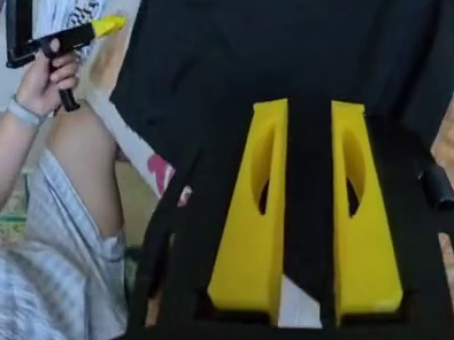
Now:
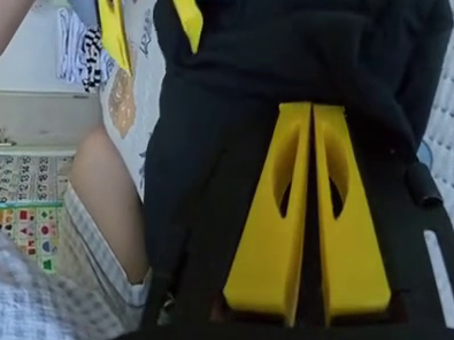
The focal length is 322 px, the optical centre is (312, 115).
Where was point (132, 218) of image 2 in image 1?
[106, 179]
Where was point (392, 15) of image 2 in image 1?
out of view
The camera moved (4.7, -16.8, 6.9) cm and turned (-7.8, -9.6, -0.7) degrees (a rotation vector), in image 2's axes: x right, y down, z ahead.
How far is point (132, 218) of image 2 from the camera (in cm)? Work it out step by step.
Match in image 1: (106, 179)
Lens distortion: too large to triangulate
Depth: about 58.2 cm
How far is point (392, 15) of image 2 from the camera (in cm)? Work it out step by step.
Match in image 1: out of view, so can't triangulate
Depth: about 14.4 cm
